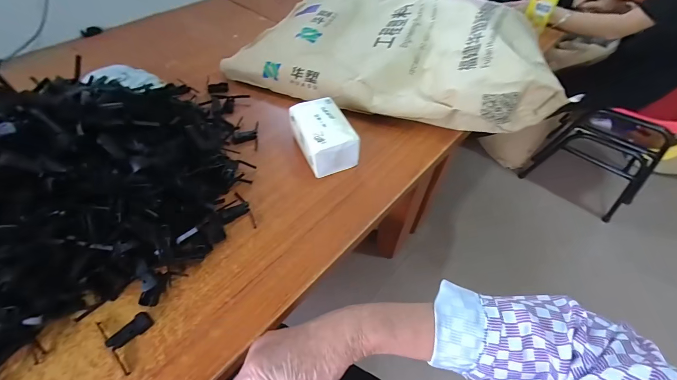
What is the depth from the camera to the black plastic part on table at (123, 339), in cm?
36.9
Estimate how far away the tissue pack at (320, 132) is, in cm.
55.3
